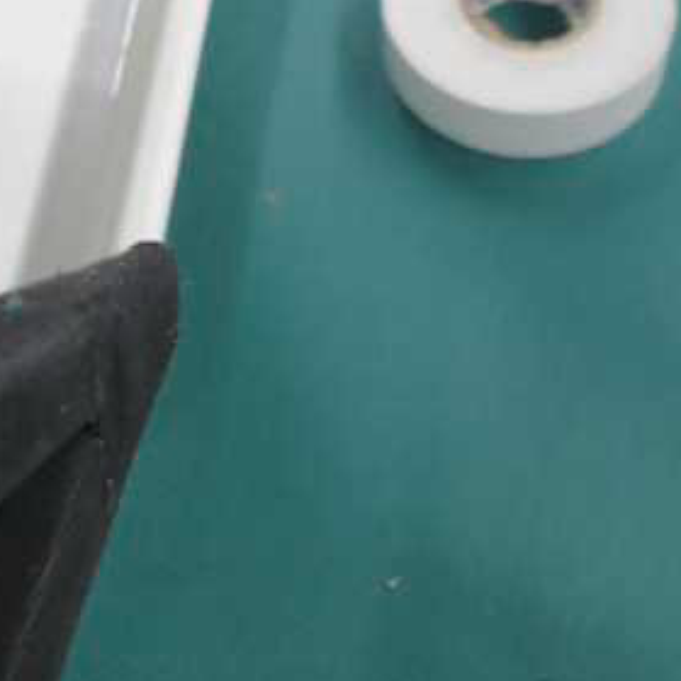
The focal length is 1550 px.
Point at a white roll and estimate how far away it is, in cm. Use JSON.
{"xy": [502, 93], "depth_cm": 38.1}
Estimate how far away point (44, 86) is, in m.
0.399
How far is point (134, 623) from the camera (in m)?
0.322
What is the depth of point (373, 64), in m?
0.408
